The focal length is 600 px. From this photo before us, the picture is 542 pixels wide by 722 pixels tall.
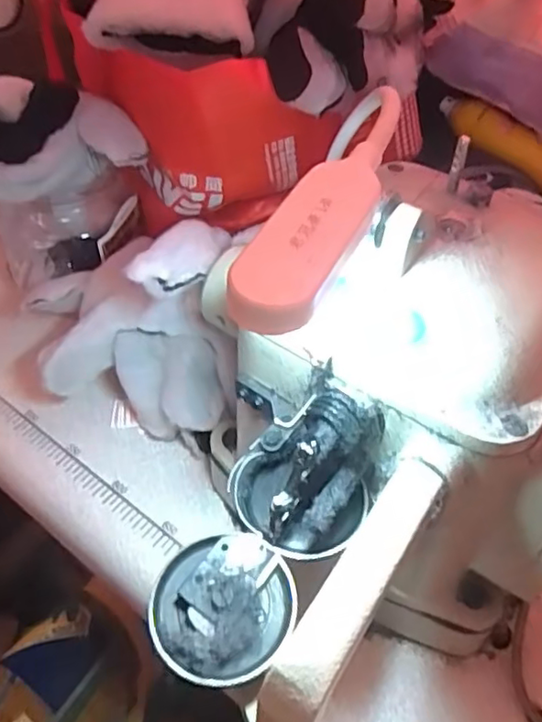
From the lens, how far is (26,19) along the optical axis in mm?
656

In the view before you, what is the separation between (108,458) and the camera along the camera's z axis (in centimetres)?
46.5

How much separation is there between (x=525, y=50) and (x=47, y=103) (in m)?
0.397

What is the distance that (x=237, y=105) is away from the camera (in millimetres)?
410

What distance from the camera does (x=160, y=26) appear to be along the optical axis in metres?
0.392

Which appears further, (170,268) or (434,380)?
(170,268)

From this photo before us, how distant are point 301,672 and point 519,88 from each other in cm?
51.6

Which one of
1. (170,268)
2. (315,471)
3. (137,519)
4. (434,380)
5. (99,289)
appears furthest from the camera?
(99,289)

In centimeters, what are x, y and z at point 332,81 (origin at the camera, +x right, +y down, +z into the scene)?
(4.0, -18.3, 37.6)

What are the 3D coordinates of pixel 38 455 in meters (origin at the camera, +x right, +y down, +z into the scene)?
(-0.175, 0.070, 0.466)

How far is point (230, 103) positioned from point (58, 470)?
11.65 inches

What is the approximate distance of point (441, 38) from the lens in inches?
20.53

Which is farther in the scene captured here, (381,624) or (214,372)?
(214,372)

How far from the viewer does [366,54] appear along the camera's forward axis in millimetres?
376

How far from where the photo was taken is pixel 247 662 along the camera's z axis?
0.242 meters

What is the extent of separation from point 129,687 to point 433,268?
47.4 cm

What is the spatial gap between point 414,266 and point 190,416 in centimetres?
23.3

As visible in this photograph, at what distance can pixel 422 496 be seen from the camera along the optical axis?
235mm

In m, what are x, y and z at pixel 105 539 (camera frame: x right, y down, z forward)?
(-0.114, 0.122, 0.432)

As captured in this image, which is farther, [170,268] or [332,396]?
[170,268]

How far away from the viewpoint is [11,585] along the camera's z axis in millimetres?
1198

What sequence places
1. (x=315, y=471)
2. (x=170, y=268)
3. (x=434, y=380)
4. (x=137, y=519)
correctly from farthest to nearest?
(x=137, y=519) > (x=170, y=268) > (x=315, y=471) > (x=434, y=380)

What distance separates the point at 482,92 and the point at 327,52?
212mm
